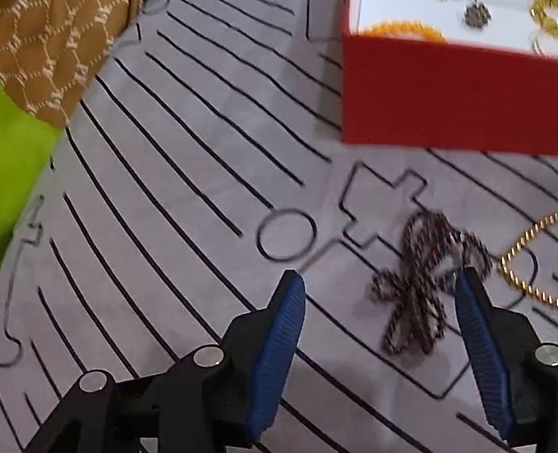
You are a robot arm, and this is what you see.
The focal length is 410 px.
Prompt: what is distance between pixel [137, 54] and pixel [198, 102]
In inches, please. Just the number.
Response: 3.1

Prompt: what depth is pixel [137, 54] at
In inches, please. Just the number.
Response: 10.1

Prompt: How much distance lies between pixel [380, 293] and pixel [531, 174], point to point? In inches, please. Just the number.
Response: 4.0

